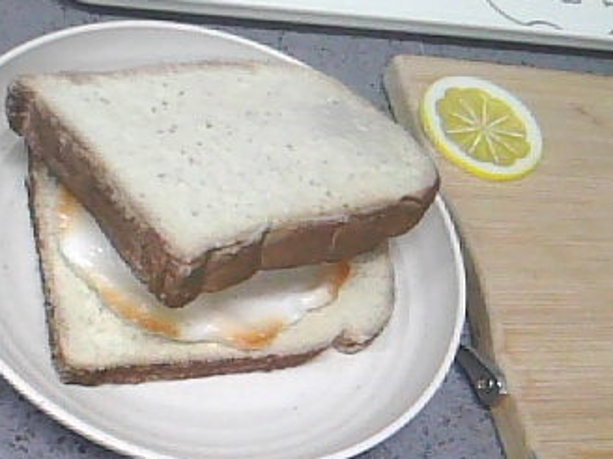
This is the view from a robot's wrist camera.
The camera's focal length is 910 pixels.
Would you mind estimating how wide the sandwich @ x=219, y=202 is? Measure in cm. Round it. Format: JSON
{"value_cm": 14}

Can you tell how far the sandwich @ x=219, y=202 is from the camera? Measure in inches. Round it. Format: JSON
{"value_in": 11}

